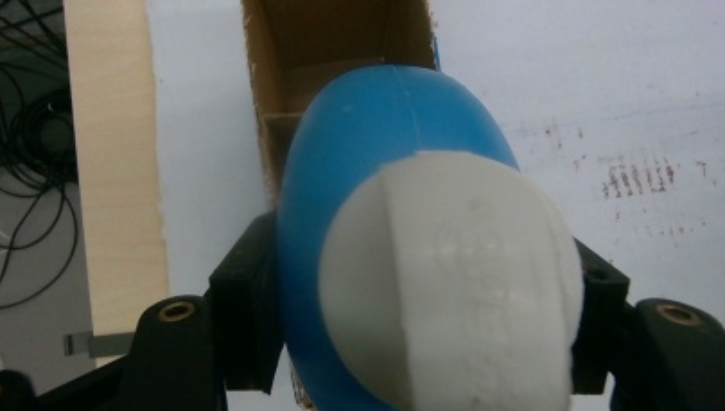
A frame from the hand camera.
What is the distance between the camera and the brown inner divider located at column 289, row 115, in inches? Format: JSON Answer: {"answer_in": 7.8}
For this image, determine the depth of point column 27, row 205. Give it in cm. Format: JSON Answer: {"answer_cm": 98.4}
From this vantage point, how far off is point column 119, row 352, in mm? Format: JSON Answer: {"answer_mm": 363}
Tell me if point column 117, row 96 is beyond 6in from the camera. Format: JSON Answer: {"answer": true}
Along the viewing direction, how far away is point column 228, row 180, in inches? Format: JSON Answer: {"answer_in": 14.5}
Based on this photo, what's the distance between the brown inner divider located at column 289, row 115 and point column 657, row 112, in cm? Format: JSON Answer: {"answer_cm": 37.2}
